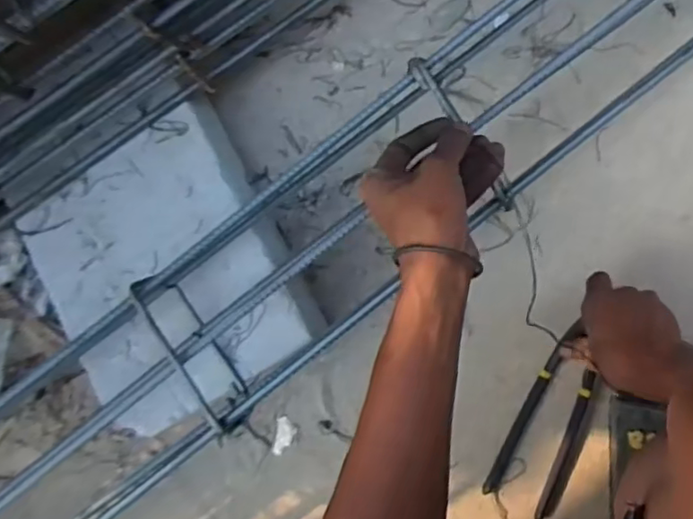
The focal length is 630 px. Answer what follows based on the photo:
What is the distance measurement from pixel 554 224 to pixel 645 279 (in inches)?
4.09

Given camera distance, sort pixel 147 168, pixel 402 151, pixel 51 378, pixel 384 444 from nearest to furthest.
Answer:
1. pixel 384 444
2. pixel 402 151
3. pixel 147 168
4. pixel 51 378

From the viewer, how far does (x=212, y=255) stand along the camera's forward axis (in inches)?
22.87

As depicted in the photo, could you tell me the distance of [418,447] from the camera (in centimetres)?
37.6

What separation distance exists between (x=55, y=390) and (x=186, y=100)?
31.6 cm

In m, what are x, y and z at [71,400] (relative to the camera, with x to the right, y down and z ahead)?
(-0.265, 0.136, 0.694)

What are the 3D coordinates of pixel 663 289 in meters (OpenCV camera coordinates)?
(0.310, 0.030, 0.573)

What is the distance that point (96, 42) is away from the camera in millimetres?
477

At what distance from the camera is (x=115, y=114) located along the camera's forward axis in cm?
58.3

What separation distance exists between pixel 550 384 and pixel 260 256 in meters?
0.298

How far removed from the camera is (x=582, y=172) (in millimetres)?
592

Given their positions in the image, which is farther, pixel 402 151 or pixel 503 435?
pixel 503 435

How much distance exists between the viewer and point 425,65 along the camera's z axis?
1.583ft

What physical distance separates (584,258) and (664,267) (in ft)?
0.259

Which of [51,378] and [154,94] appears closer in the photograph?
[154,94]

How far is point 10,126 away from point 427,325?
349mm

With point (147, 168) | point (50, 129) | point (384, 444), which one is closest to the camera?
point (384, 444)

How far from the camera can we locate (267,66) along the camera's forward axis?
0.665 meters

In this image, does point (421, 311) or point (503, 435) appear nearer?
point (421, 311)

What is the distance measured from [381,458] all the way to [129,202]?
35.7 cm

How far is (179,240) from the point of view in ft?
1.991

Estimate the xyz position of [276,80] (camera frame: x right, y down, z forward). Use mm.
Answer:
(-69, -189, 664)

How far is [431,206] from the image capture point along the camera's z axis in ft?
1.286
